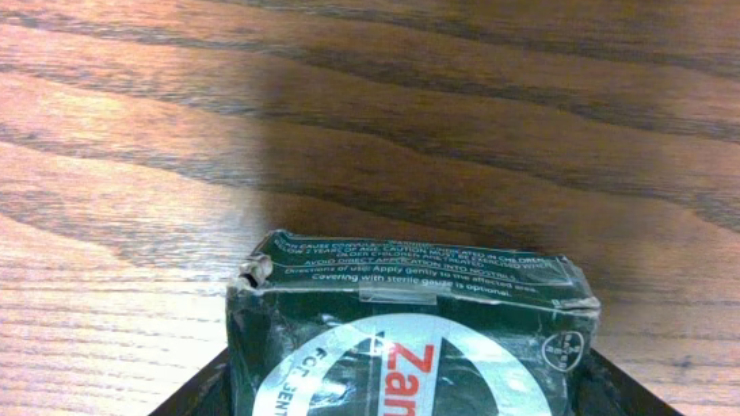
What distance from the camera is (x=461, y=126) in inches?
3.42

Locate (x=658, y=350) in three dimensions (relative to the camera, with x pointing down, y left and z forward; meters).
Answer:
(0.032, -0.064, 0.094)

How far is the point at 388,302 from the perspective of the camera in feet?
0.23

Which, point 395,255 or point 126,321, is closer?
point 395,255

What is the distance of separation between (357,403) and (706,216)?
7.9 centimetres

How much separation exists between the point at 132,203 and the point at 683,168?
115mm

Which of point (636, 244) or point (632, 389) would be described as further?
point (636, 244)

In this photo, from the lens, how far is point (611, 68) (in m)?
0.08

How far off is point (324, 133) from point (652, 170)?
0.217ft

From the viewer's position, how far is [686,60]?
0.08 meters

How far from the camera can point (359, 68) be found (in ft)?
0.28

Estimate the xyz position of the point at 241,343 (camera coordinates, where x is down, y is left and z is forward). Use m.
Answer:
(0.022, 0.021, 0.073)

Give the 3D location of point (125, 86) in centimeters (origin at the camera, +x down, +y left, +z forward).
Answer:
(-2.5, 5.0, 9.2)

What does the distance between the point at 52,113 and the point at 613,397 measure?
0.385 ft

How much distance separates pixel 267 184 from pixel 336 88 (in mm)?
25

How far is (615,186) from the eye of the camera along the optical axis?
3.41 inches

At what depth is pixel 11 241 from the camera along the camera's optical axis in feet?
0.34

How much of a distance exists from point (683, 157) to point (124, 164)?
0.12 meters

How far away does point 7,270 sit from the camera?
105 millimetres

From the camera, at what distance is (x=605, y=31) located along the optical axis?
0.263 ft

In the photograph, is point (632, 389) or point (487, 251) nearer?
point (632, 389)
